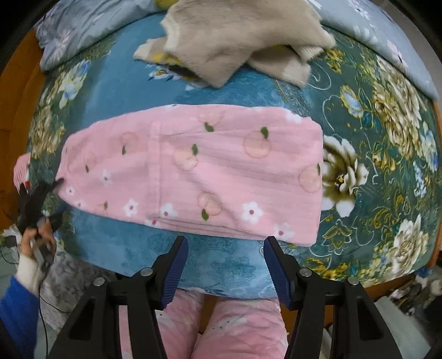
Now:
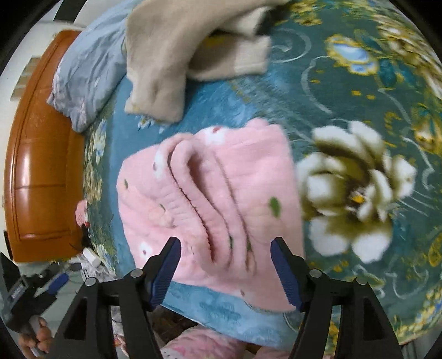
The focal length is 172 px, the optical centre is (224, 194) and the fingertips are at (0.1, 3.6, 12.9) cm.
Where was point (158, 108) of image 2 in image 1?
[209, 69]
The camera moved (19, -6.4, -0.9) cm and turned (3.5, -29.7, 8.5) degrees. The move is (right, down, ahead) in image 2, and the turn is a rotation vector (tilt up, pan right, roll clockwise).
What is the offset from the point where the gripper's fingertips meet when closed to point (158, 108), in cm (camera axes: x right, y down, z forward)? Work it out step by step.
In image 1: (209, 69)
Lens distortion: large, but it mostly cancels out here
Without the rotation = (209, 69) rotated by (-3.5, 29.7, -8.5) degrees = (282, 74)
Shift in x = 282 − 158 = 124 px
Pixels from centre = 282 − 224 = 58 px
Depth = (focal length × move right − pixels from centre × move ahead) / shift = (172 × 19 − 58 × (-0.9)) / 124 = (3268 − (-52.2)) / 124 = 3320.2 / 124 = 26.8 cm
Right of the camera ≈ -12.0 cm
Down from the camera ≈ -15.7 cm
From the fingertips = (right, down, depth) − fingertips = (-12.0, -15.7, 26.8) − (0.1, 3.6, 12.9) = (-12.1, -19.3, 13.9) cm
Between the fingers? no
